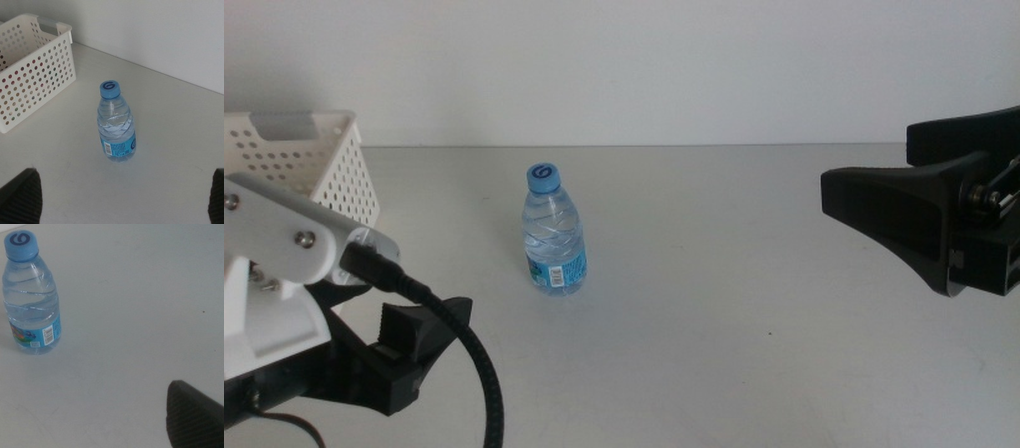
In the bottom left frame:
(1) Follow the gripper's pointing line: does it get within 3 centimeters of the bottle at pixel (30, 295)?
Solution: no
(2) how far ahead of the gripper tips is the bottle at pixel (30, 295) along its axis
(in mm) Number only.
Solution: 202
